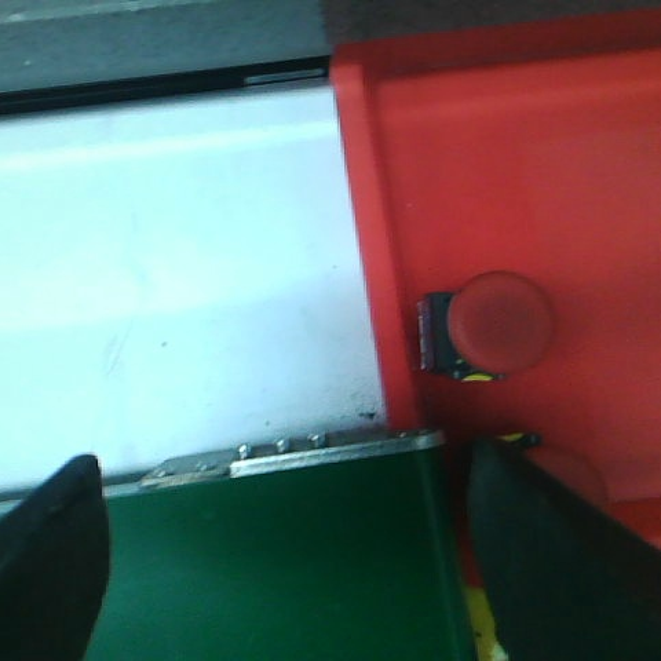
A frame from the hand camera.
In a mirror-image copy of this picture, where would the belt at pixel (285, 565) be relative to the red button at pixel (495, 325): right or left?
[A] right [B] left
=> [A]
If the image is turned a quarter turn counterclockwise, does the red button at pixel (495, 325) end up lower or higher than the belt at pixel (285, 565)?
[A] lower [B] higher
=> [B]
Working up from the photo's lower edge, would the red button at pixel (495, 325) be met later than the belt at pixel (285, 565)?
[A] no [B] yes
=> [B]
